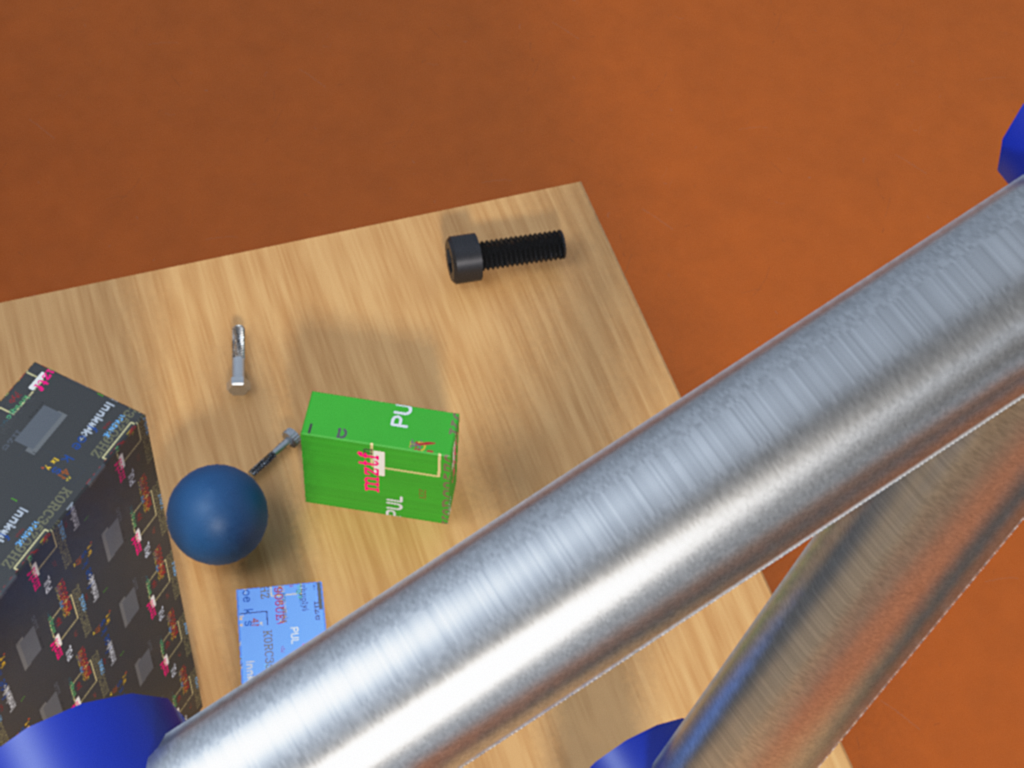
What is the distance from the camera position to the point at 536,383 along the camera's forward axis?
110.6 cm

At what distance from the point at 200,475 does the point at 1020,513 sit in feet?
1.79

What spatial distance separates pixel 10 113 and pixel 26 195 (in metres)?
0.16

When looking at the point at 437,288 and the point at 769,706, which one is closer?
the point at 769,706

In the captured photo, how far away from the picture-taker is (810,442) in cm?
46.2

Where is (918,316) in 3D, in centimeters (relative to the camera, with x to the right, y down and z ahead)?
(10.6, -1.8, 46.6)

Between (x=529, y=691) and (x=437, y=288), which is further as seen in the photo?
(x=437, y=288)

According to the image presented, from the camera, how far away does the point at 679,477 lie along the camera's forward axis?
462mm

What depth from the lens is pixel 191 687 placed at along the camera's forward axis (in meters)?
0.94

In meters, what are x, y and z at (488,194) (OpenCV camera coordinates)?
(-0.032, -0.259, 2.435)

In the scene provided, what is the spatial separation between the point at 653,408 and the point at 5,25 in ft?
5.82

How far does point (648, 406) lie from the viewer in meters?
1.10

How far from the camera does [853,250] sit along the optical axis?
7.907 ft

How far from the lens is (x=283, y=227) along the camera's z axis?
7.811ft

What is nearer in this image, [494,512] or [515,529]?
[515,529]

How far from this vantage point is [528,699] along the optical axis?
0.46 m

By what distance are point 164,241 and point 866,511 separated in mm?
1884

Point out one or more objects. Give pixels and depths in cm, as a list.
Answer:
- box (380, 457): 99.6 cm
- bolt (288, 440): 106.1 cm
